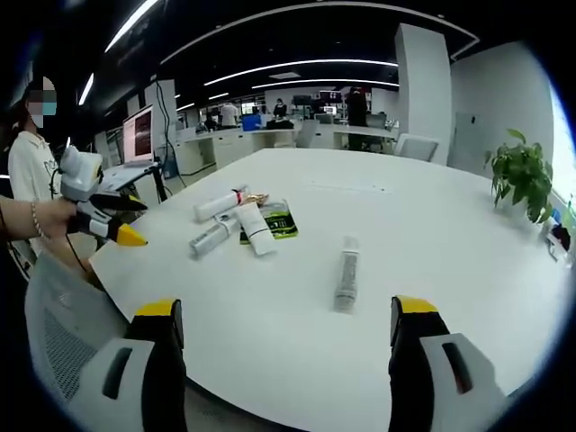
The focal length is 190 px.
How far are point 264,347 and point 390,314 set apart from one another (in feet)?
0.556

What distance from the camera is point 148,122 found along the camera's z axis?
0.527 m

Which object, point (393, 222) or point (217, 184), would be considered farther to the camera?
point (217, 184)

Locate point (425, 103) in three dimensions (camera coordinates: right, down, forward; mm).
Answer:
(1939, -1575, 1743)

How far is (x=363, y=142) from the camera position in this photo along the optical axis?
3148mm

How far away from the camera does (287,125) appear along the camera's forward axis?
8.202ft

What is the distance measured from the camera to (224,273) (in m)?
0.301

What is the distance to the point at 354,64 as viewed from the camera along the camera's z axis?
13.221 feet

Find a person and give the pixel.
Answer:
(28, 152)

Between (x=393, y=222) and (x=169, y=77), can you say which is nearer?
(x=393, y=222)

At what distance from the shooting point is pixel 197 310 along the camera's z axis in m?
0.234

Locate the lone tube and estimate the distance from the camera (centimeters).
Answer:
(346,275), 24.2 centimeters

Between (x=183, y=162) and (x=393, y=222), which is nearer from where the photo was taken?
(x=393, y=222)

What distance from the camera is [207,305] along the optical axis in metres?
0.242

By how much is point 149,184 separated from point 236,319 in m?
2.223

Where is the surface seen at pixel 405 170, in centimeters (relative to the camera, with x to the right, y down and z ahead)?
(53.6, -20.5, 71.1)

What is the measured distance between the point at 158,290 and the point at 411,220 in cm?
55.2

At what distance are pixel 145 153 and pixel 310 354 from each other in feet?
2.699

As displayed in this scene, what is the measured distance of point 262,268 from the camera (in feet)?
1.006
